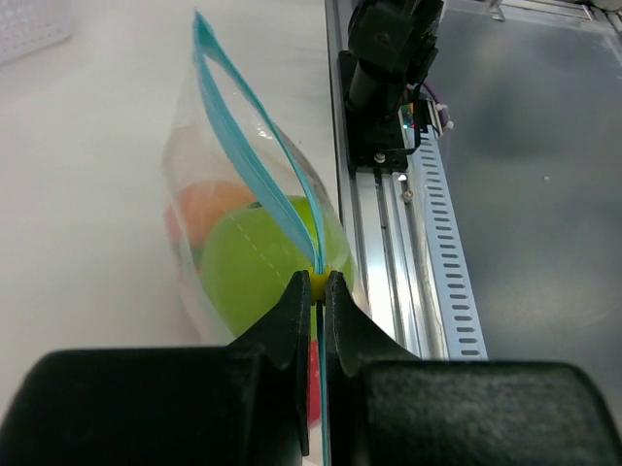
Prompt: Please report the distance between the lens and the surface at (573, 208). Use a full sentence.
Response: The camera is separated from the surface at (573, 208) by 45.6 cm.

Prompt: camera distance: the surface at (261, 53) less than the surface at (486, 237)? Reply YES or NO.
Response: NO

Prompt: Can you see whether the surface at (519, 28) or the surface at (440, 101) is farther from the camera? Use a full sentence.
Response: Out of the surface at (519, 28) and the surface at (440, 101), the one further from the camera is the surface at (519, 28).

